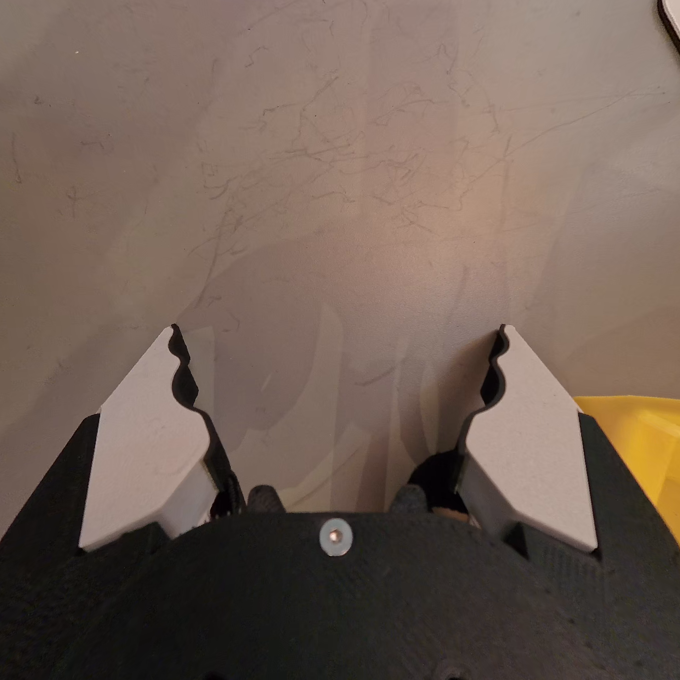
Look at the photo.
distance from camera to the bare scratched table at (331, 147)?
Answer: around 156 millimeters
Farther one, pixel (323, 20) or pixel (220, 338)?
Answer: pixel (323, 20)
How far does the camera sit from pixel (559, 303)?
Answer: around 143 millimeters
